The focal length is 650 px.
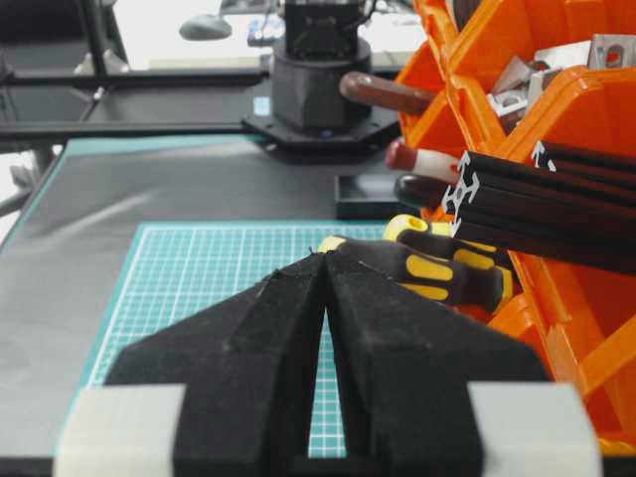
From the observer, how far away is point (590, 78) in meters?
0.202

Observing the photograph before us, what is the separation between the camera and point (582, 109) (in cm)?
20.4

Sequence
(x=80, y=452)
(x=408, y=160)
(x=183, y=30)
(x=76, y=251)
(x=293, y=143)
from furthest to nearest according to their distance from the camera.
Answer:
(x=183, y=30) > (x=293, y=143) > (x=76, y=251) > (x=408, y=160) > (x=80, y=452)

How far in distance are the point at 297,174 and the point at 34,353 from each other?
321 mm

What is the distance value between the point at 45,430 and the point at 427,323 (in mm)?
412

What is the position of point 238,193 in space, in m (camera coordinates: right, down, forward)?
(-0.078, -0.057, 0.665)

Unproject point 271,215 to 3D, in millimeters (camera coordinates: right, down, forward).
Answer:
(-42, -33, 634)

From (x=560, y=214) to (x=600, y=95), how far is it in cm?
4.5

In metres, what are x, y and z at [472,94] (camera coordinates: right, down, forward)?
(0.070, -0.068, 0.285)

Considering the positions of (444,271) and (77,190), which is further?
(77,190)

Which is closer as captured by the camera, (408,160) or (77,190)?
(408,160)

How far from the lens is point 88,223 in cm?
62.9

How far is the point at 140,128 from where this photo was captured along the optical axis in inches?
30.18

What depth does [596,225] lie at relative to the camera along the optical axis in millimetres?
186

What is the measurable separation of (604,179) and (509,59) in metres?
0.132

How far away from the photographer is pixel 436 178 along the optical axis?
1.250ft

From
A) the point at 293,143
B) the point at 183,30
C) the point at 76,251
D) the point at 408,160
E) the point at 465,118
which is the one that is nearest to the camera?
the point at 465,118

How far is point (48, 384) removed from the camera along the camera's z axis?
0.471 meters

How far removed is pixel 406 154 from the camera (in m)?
0.393

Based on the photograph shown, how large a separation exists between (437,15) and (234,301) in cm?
30.9

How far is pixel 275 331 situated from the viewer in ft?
0.307

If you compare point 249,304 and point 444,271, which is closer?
point 249,304

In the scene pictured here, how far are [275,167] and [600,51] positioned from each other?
483mm
